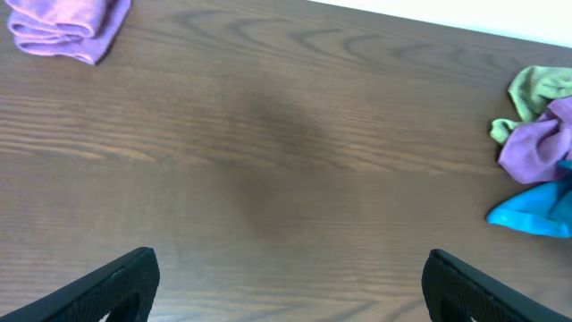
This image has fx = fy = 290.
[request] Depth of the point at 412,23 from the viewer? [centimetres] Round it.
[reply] approximately 61 cm
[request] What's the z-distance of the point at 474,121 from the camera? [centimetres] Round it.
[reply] approximately 53 cm
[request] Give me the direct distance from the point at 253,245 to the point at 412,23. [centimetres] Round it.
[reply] approximately 56 cm
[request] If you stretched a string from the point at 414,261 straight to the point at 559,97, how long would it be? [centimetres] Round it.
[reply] approximately 44 cm
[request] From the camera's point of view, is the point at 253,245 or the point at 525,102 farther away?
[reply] the point at 525,102
